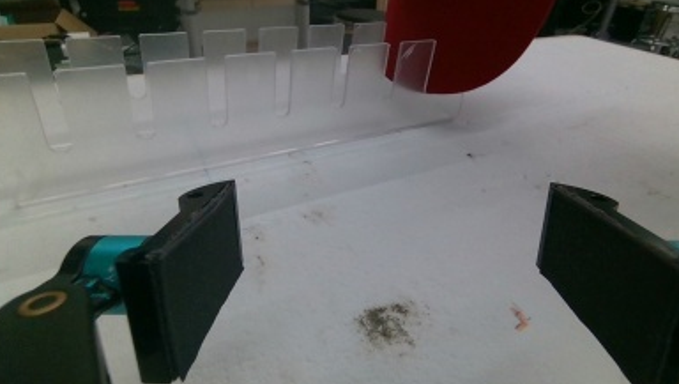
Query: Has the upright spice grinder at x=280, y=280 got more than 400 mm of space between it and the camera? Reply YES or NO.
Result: The camera can't see the upright spice grinder from here.
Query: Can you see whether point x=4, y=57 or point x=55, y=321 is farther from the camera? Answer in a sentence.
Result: Comparing point x=4, y=57 with point x=55, y=321, the object at greater depth is point x=4, y=57.
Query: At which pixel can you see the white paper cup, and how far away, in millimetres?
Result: I'd need a view that shows the white paper cup, and this one doesn't.
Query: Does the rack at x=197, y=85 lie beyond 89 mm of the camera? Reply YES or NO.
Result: YES
